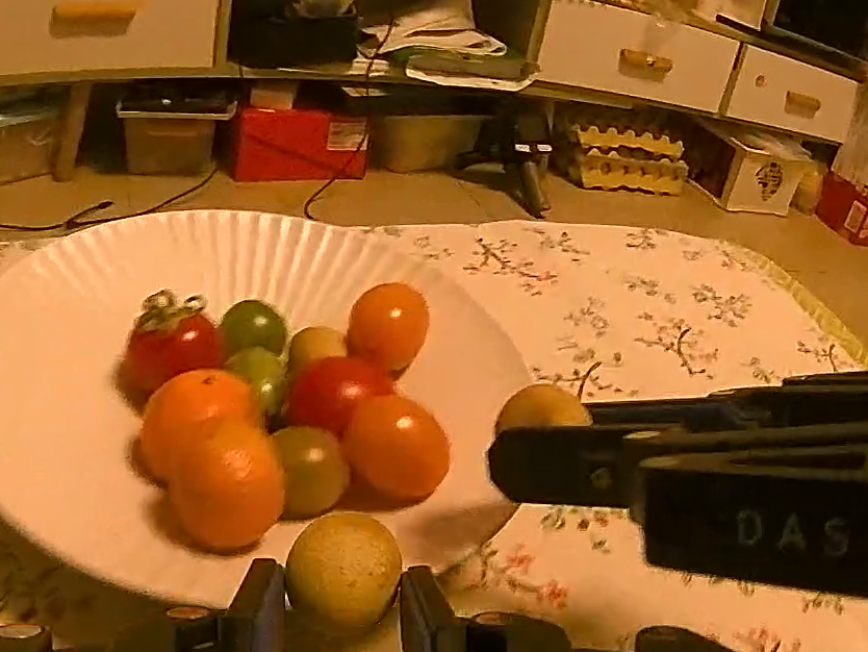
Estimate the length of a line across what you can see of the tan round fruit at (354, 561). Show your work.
Physical size ≈ 2.5 cm
Opposite edges: (303, 622), (385, 526)
Size in pixels = √((385 − 303)² + (622 − 526)²) = 126 px
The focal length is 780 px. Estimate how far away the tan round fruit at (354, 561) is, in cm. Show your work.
Depth = focal length × physical size / size in pixels = 780 × 2.5 / 126 = 15.5 cm
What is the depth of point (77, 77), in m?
1.036
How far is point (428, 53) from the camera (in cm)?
113.4
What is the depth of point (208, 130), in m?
1.183
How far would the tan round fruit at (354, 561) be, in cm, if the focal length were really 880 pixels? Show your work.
Depth = focal length × physical size / size in pixels = 880 × 2.5 / 126 = 17.5 cm
